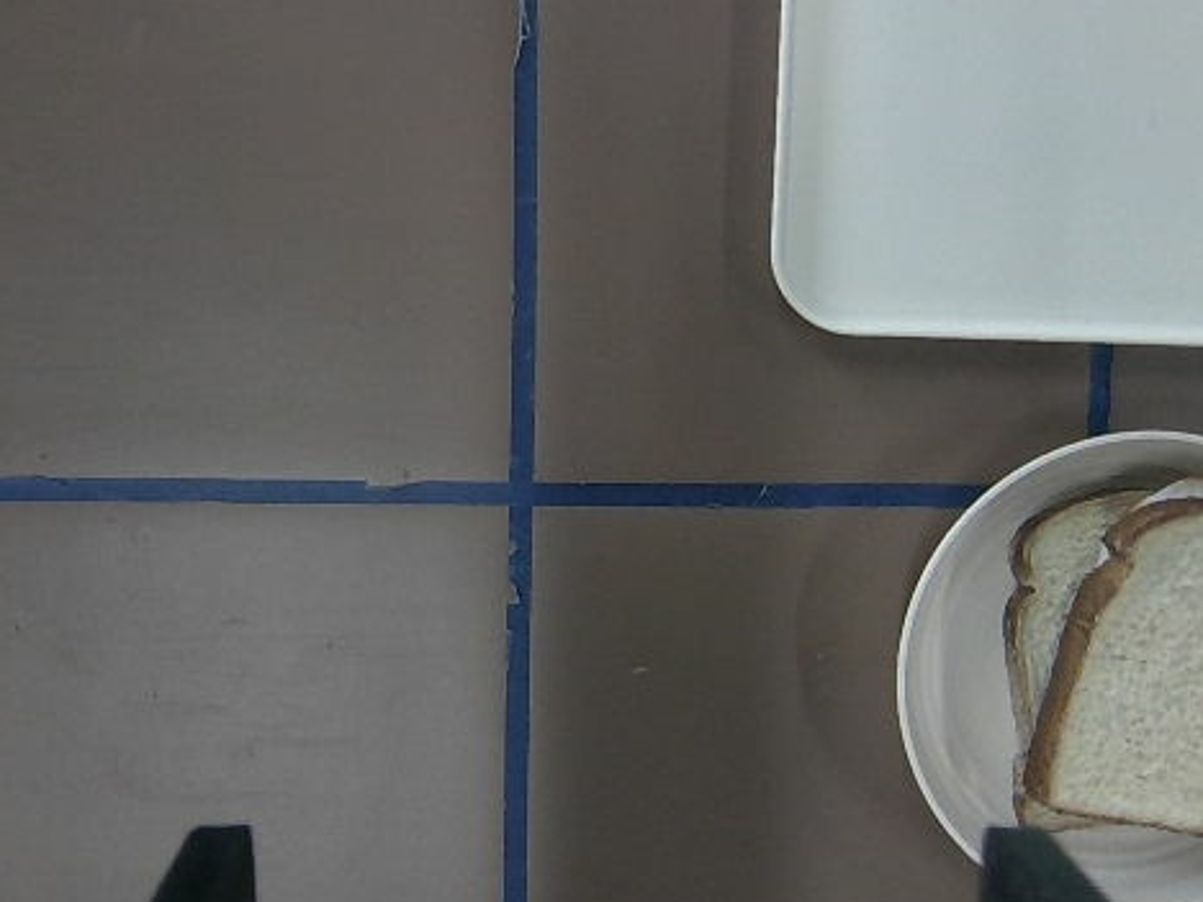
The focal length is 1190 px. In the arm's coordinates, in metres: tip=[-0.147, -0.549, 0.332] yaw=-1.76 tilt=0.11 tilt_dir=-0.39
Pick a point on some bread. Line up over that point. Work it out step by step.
Bread: pixel (1186, 713)
Spot straight below the gripper: (536, 559)
Offset right in the image: about 0.253 m
Offset up in the image: about -0.061 m
Image right, in the arm's axes = (cos(yaw), sin(yaw)) = (cos(-1.76), sin(-1.76)) = (-0.188, -0.982)
Image up, in the arm's axes = (-sin(yaw), cos(yaw)) = (0.982, -0.188)
Move = offset right * image right + offset up * image up = 0.253 * (-0.188, -0.982) + (-0.061) * (0.982, -0.188) = (-0.107, -0.237) m
Target = tip + move = (-0.147, -0.549) + (-0.107, -0.237) = (-0.254, -0.786) m
Length of the move = sqrt((-0.107)^2 + (-0.237)^2) = 0.260 m
Lined up before the move (within 0.02 m)? 0.260 >= 0.02, so no
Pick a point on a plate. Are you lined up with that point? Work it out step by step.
Plate: pixel (1158, 875)
Spot straight below the gripper: (536, 559)
Offset right in the image: about 0.256 m
Offset up in the image: about -0.135 m
Image right, in the arm's axes = (cos(yaw), sin(yaw)) = (cos(-1.76), sin(-1.76)) = (-0.188, -0.982)
Image up, in the arm's axes = (-sin(yaw), cos(yaw)) = (0.982, -0.188)
Move = offset right * image right + offset up * image up = 0.256 * (-0.188, -0.982) + (-0.135) * (0.982, -0.188) = (-0.181, -0.226) m
Target = tip + move = (-0.147, -0.549) + (-0.181, -0.226) = (-0.328, -0.775) m
Length of the move = sqrt((-0.181)^2 + (-0.226)^2) = 0.290 m
Lined up (within 0.02 m)? 0.290 >= 0.02, so no
